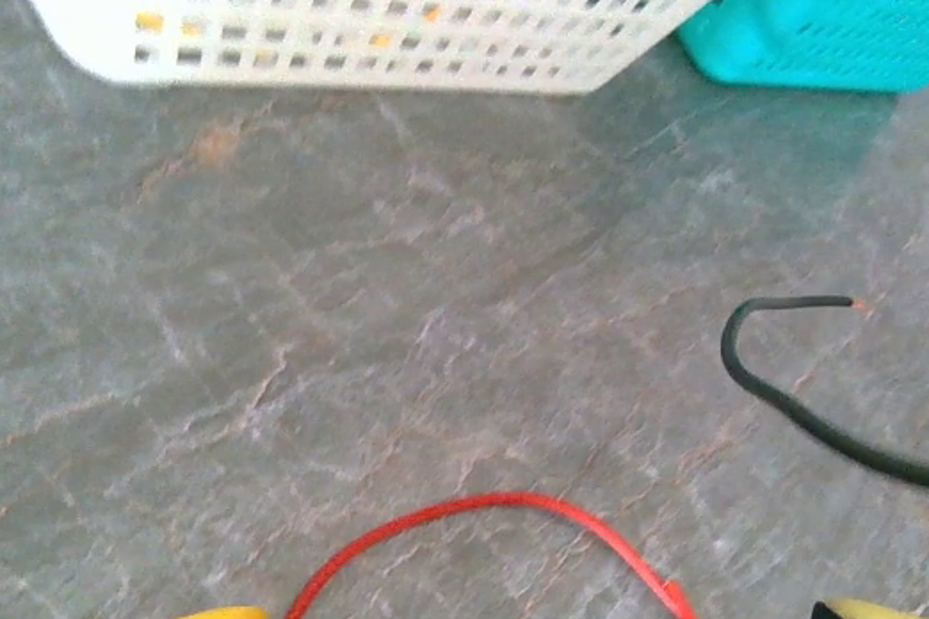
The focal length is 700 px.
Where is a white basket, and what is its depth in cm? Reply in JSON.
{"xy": [506, 22], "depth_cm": 21.8}
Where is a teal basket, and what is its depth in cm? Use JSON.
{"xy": [865, 22], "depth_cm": 31.4}
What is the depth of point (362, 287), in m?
0.210
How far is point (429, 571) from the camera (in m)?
0.181
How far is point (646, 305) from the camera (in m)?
0.258
